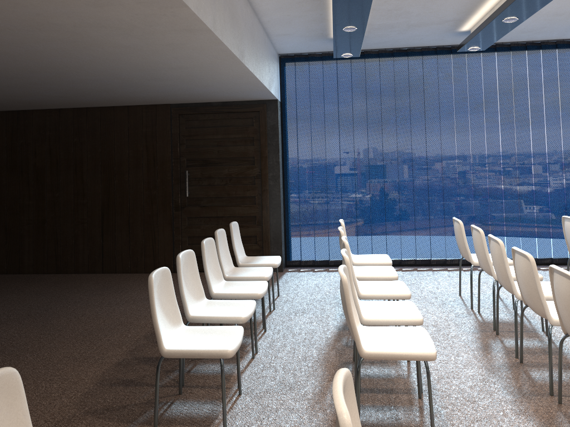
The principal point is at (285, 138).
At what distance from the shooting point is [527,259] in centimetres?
335

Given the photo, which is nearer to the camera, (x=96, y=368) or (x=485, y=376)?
(x=485, y=376)

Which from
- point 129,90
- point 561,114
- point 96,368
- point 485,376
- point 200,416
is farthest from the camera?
point 561,114

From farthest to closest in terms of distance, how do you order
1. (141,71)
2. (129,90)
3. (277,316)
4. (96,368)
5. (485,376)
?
(129,90)
(277,316)
(141,71)
(96,368)
(485,376)

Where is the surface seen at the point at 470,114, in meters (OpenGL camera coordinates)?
(2.63, 0.34, -6.92)

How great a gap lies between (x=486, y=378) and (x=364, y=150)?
13.0 ft

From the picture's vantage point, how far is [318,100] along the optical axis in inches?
282

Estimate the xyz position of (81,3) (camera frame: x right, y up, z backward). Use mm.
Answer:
(-1107, 733, -2653)

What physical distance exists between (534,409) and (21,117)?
732 cm

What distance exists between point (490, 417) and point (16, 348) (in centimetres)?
383

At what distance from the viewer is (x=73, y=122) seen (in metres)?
7.29

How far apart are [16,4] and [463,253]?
15.2ft

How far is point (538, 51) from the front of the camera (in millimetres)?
6896

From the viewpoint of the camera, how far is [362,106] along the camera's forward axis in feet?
23.3

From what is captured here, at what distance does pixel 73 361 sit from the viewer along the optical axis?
3959 mm

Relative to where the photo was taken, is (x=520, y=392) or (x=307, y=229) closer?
(x=520, y=392)

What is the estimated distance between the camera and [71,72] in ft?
14.9

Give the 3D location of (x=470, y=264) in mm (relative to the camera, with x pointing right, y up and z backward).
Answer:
(2643, -1806, -6946)

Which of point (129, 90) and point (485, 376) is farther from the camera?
point (129, 90)

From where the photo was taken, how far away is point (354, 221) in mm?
7050

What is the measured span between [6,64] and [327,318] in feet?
12.3

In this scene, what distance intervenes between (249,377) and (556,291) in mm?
2157

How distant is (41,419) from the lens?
3053 mm
